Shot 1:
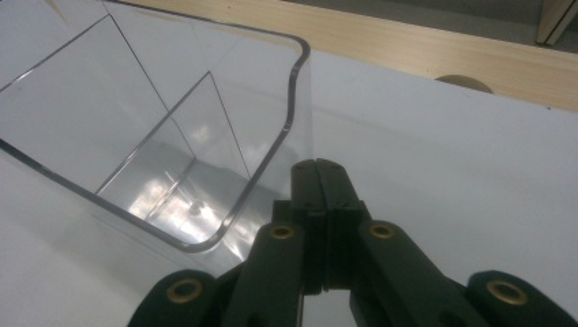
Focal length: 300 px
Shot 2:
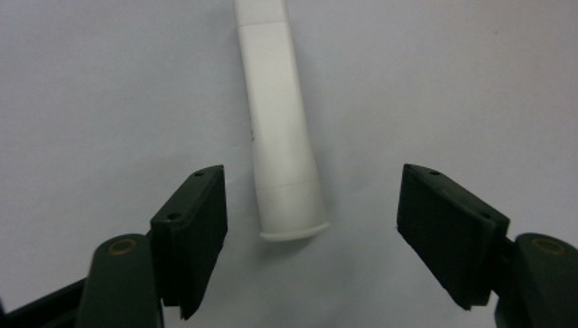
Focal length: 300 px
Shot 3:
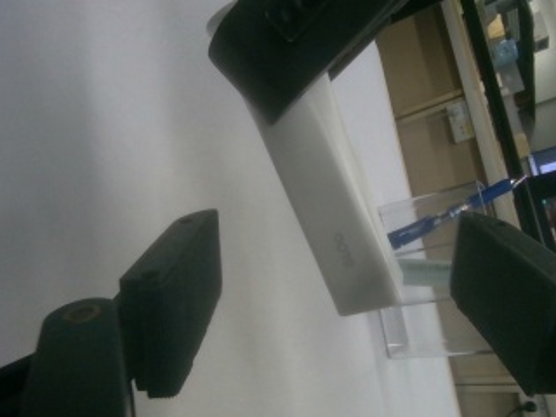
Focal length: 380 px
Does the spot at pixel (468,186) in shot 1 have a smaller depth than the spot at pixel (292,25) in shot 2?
no
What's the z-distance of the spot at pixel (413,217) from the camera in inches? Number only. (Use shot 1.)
6.2
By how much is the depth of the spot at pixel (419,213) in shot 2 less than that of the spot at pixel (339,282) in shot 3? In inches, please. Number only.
0.9
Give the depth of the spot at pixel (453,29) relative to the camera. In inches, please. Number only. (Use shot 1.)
54.8
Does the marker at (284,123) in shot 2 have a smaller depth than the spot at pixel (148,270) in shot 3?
no
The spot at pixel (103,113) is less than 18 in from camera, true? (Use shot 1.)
yes
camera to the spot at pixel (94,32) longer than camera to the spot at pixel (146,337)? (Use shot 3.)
yes
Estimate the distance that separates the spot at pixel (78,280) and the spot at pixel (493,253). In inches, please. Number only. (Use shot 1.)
8.3
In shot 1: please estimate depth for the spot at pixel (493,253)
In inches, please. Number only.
5.6
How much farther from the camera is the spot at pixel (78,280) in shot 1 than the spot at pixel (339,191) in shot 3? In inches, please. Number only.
2.2
